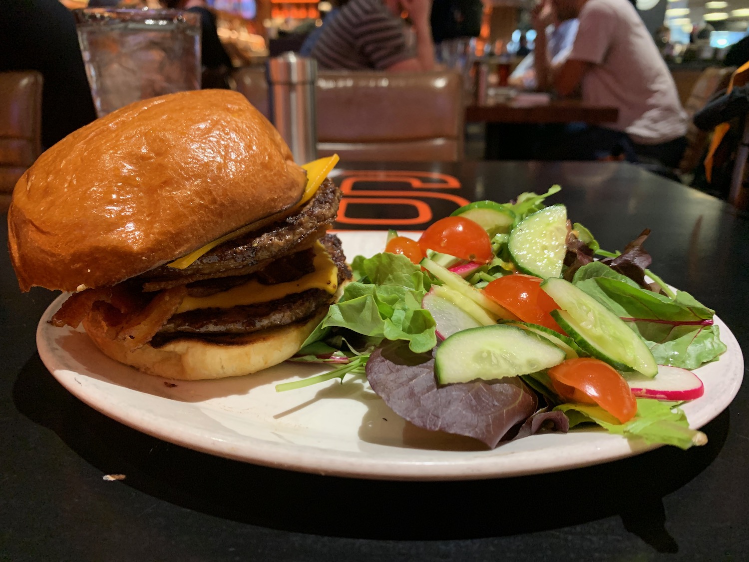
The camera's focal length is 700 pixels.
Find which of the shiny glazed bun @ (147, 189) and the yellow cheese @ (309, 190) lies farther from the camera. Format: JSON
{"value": "yellow cheese"}
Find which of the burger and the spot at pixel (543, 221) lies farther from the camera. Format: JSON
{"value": "spot at pixel (543, 221)"}
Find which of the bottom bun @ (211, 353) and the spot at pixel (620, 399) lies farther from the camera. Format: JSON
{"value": "bottom bun @ (211, 353)"}
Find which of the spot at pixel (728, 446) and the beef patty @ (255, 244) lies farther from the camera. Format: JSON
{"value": "beef patty @ (255, 244)"}
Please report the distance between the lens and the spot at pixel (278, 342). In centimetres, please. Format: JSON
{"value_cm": 29}
